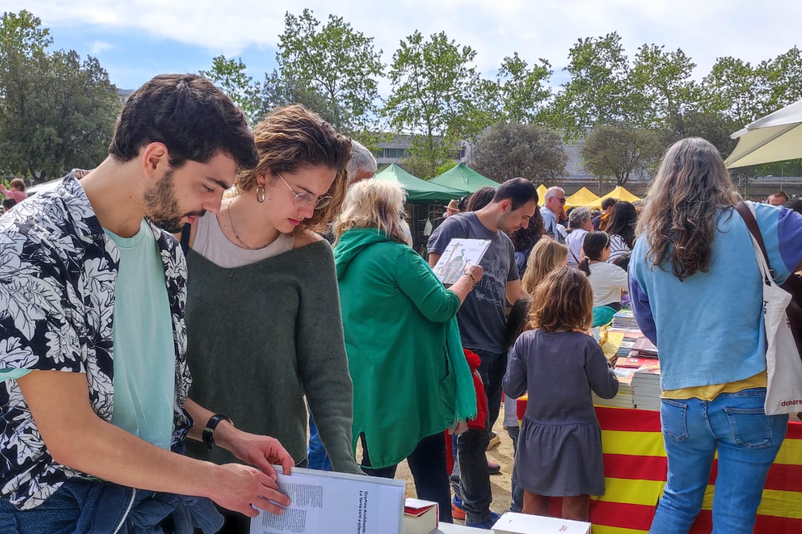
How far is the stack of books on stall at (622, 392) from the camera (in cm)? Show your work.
Edge pixels: (592, 394), (633, 394)
Real span ≈ 16.1 cm
Span in pixels = 633 − 592 = 41 px
Focal length ≈ 730 px
Distance from the camera = focal length × real span / span in pixels = 730 × 16.1 / 41 = 286.7 cm
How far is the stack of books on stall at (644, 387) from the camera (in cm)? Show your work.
Edge pixels: (646, 368), (646, 410)
Real span ≈ 16.1 cm
Span in pixels = 410 − 368 = 42 px
Distance from the camera = focal length × real span / span in pixels = 730 × 16.1 / 42 = 279.8 cm
